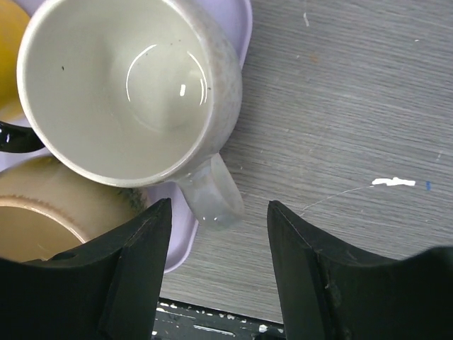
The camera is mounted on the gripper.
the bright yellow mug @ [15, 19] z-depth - 158 millimetres
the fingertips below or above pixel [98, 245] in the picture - Above
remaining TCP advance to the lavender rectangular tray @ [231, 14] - 102 millimetres
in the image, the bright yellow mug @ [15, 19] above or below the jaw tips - Above
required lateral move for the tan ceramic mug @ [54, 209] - Left
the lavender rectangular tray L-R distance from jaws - Right: 8 millimetres
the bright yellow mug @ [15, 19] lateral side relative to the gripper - Left
